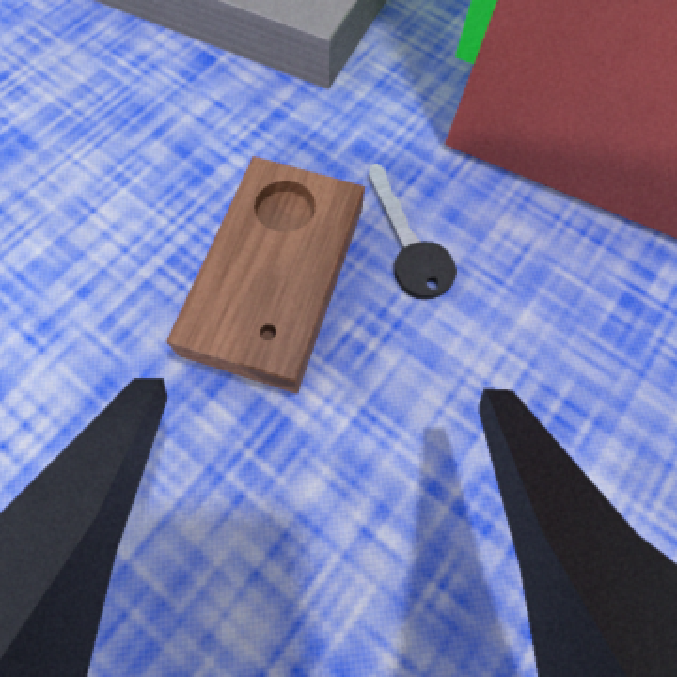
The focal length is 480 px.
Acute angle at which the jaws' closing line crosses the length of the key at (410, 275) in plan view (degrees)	59
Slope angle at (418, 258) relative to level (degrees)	0
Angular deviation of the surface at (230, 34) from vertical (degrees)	0
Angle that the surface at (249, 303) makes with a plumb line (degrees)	90
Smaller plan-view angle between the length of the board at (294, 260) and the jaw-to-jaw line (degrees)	74
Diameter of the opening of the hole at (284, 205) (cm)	2
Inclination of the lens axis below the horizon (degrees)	69
